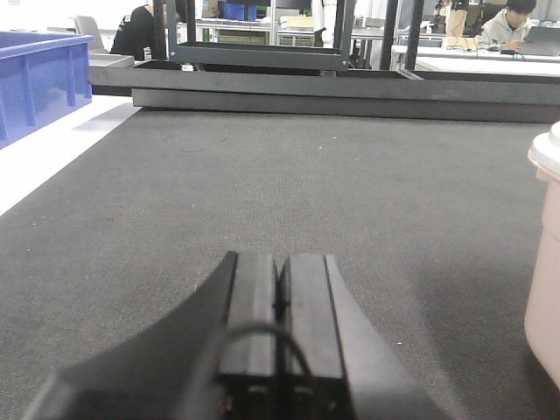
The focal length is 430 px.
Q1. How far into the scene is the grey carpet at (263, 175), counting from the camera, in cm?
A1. 60.9 centimetres.

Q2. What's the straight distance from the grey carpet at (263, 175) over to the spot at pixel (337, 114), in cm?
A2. 41.9 centimetres.

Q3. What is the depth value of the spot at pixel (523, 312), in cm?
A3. 33.9 centimetres.

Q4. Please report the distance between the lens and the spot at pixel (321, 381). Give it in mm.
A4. 72 millimetres.

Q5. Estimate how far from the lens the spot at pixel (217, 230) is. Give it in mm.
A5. 453 millimetres.

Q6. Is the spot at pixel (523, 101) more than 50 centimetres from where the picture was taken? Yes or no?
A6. Yes.

